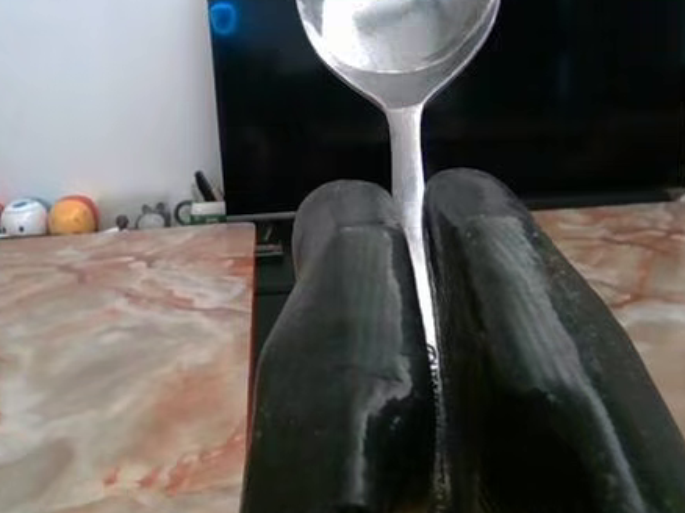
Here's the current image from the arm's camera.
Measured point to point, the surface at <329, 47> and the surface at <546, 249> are 6 centimetres apart.
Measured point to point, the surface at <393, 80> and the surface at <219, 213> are 130 centimetres apart.
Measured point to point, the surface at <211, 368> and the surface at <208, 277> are 22 centimetres apart.
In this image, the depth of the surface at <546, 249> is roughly 8 centimetres.
